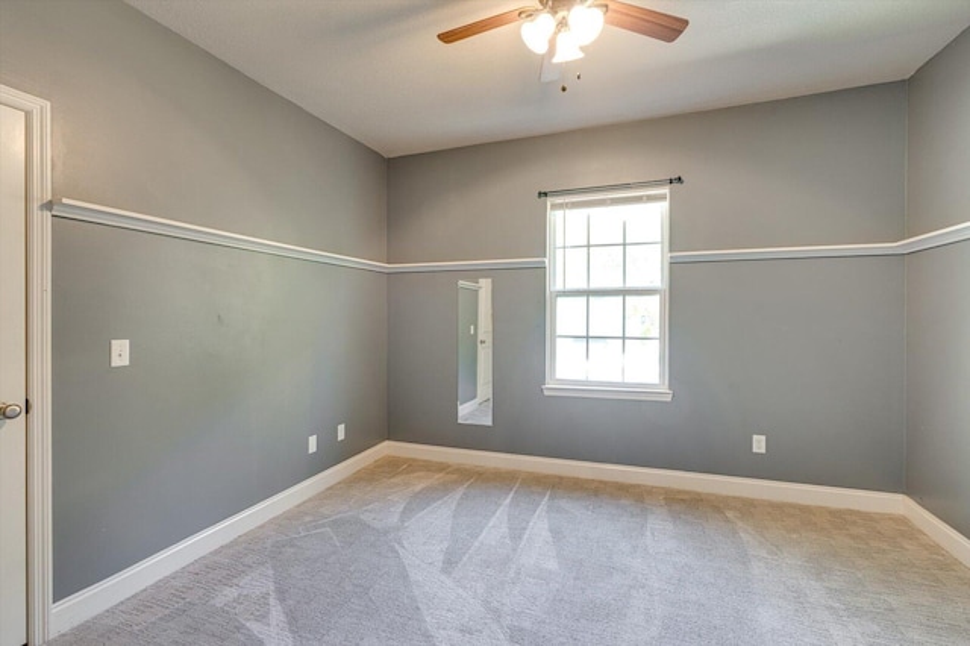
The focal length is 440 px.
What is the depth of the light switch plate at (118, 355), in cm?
201.2
